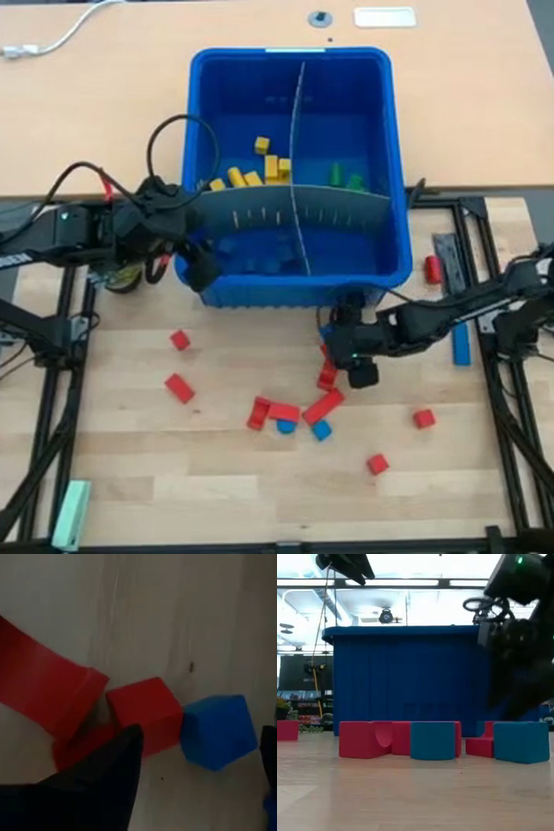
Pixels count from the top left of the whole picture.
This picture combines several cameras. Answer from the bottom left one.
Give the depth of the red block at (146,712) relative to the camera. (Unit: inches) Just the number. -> 4.8
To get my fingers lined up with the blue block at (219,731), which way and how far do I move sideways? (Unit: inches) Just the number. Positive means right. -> 0.5
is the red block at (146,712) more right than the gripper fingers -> No
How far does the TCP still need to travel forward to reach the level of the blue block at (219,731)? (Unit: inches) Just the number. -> 0.5
